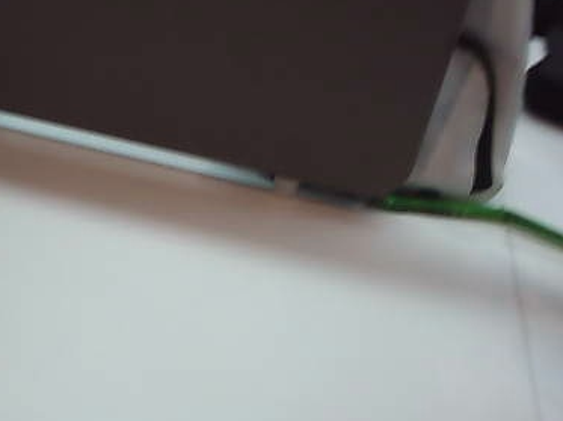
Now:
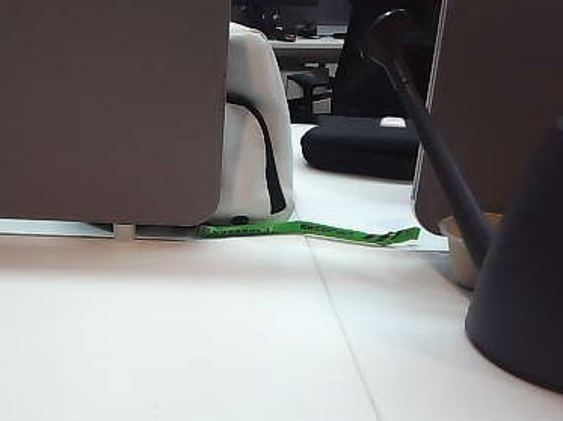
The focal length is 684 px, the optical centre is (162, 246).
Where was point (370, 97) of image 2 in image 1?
out of view
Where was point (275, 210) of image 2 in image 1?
[477, 187]
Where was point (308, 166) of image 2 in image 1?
[528, 110]
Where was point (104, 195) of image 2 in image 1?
[271, 144]
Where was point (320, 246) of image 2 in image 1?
[524, 250]
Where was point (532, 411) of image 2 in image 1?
out of view
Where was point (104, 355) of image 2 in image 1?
[235, 376]
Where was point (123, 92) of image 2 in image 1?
[319, 28]
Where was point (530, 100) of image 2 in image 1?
out of view
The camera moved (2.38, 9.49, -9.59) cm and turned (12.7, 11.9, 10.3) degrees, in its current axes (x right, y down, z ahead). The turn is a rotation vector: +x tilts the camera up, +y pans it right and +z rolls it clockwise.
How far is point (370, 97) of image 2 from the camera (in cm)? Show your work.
In image 1: out of view, so can't triangulate
Depth by eye ≈ 284.7 cm
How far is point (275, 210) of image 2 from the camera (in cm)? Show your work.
In image 1: (477, 187)
Lens distortion: small
Without the rotation = (477, 187) rotated by (-12.7, -11.9, -10.3) degrees = (316, 298)
Shift in y = 298 − 210 = 88 px
Pixels from centre = 298 − 246 = 52 px
Depth = (focal length × move down − pixels from centre × move ahead) ÷ shift = (684 × 9.49 − 52 × (-9.59)) ÷ 88 = (6491.16 − (-498.68)) ÷ 88 = 6989.84 ÷ 88 = 79.4 cm
